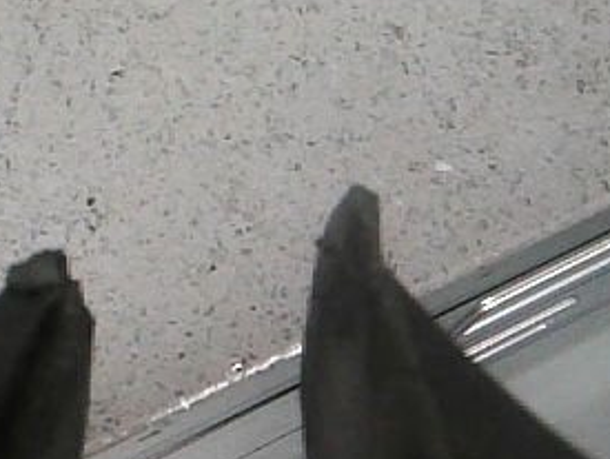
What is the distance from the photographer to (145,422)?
0.294 meters

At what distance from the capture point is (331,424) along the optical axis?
11.9cm

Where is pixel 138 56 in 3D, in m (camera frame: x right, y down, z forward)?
(-0.051, -0.053, 0.328)

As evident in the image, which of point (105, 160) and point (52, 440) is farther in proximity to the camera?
point (105, 160)

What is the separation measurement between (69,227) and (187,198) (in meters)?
0.035

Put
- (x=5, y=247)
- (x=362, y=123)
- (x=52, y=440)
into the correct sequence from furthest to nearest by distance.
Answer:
(x=362, y=123), (x=5, y=247), (x=52, y=440)

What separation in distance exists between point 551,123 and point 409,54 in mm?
47

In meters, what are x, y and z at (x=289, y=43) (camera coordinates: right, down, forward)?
(-0.005, -0.058, 0.336)

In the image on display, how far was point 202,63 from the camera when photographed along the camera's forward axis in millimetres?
331

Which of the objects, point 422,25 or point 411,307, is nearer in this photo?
point 411,307

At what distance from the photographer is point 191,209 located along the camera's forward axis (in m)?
0.315

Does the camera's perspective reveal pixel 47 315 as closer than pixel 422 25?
Yes

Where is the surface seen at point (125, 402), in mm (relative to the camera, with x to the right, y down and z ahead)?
(-48, 46, 295)

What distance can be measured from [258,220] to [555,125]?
3.81 inches

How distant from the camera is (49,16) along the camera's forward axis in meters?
0.329

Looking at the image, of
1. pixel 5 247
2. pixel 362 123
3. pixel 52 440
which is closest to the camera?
pixel 52 440

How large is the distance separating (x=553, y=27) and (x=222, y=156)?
0.115 m

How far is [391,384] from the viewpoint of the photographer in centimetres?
10.0

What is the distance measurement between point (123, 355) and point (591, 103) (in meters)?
0.161

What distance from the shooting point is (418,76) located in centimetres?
33.7

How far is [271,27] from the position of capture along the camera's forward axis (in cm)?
33.7

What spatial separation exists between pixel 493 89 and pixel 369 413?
24.7 centimetres

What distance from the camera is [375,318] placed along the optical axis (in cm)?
10.7
